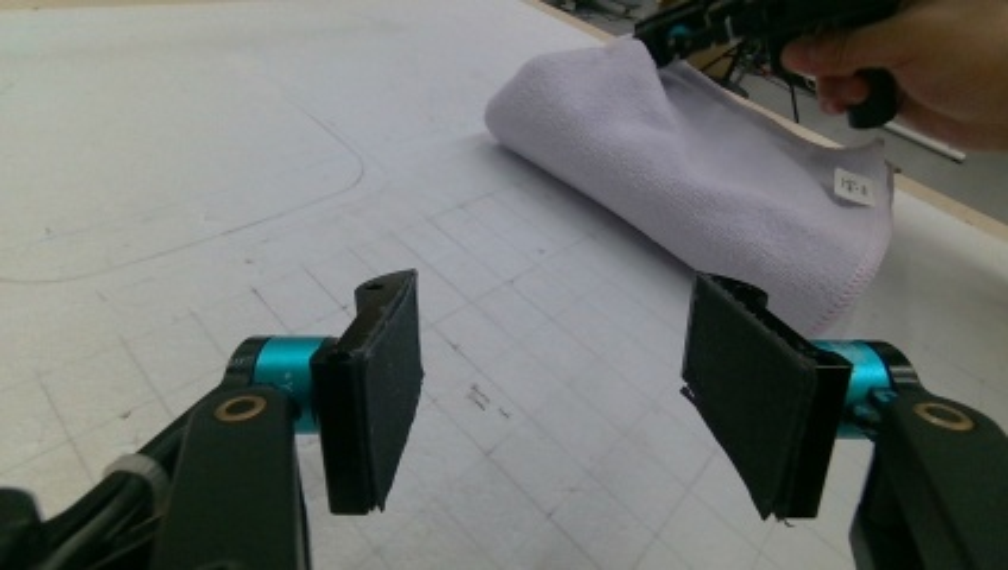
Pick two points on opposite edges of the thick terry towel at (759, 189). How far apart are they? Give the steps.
Actual size ≈ 17.8 cm
Edge pixels: (542, 57), (879, 262)
Size in pixels = √((879 - 542)² + (262 - 57)²) = 394 px
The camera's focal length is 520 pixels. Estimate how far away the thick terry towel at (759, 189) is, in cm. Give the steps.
Distance = focal length × actual size / size in pixels = 520 × 17.8 / 394 = 23.5 cm
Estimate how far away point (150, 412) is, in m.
0.137
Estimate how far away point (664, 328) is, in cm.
20.7
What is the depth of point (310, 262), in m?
0.191
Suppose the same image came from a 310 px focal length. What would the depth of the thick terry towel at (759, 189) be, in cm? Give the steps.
Distance = focal length × actual size / size in pixels = 310 × 17.8 / 394 = 14.0 cm
